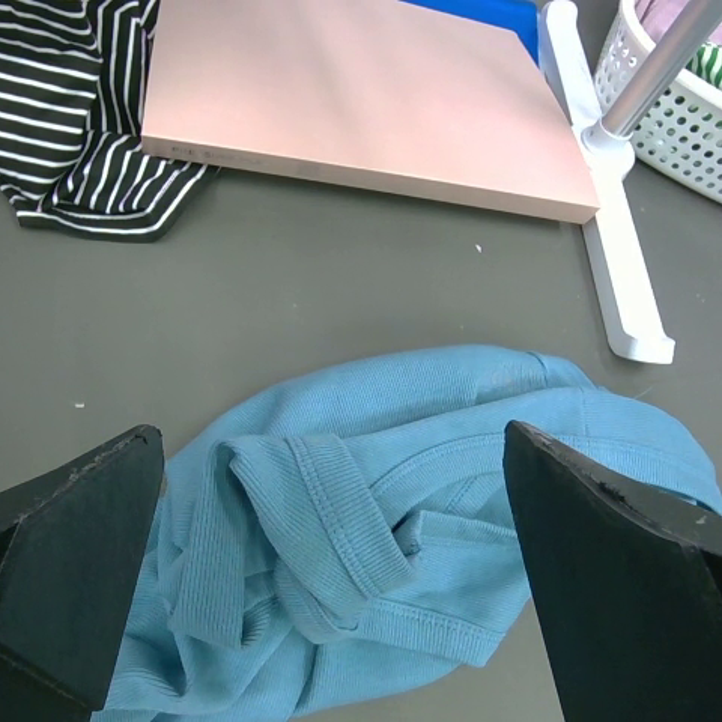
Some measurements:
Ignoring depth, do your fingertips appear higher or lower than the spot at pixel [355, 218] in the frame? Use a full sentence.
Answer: In the frame, the fingertips appear lower than the spot at pixel [355, 218].
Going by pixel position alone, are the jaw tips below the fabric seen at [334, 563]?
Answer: No.
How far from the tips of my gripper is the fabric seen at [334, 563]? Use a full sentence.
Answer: The separation between the fingertips and the fabric seen at [334, 563] measures 6.6 cm.
